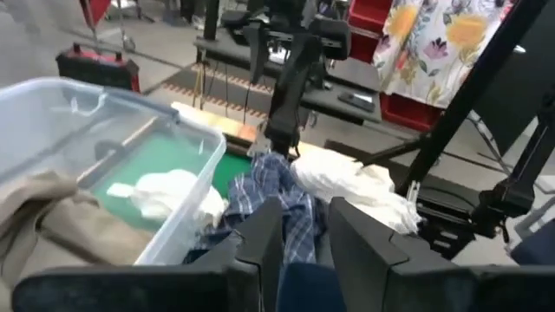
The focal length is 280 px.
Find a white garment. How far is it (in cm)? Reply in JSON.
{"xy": [332, 177], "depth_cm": 66.6}
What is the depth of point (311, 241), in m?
0.509
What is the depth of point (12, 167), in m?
0.423
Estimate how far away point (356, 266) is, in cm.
7.6
